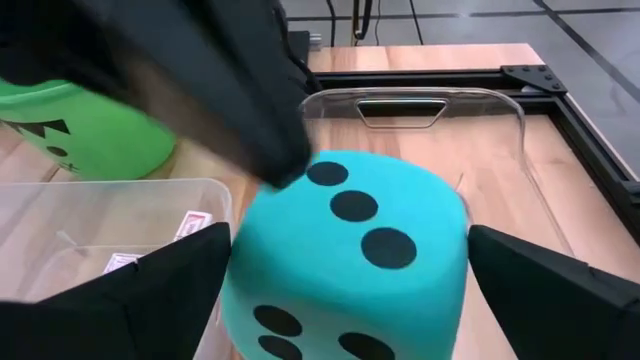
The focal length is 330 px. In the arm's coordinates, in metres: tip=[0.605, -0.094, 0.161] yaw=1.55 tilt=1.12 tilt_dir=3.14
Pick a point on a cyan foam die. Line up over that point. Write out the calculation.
Cyan foam die: pixel (349, 249)
Spot straight below the gripper: (350, 235)
Error right in the image ≈ -0.002 m
Error up in the image ≈ -0.011 m
Image right, in the arm's axes = (cos(yaw), sin(yaw)) = (cos(1.55), sin(1.55)) = (0.021, 1.000)
Image up, in the arm's axes = (-sin(yaw), cos(yaw)) = (-1.000, 0.021)
Move = error right × image right + error up × image up = -0.002 × (0.021, 1.000) + (-0.011) × (-1.000, 0.021) = (0.011, -0.002) m
Goal = tip + move = (0.605, -0.094) + (0.011, -0.002) = (0.616, -0.096) m
Distance to move = √(0.011² + (-0.002)²) = 0.011 m
Already lined up (within 0.02 m)? 0.011 < 0.02, so yes
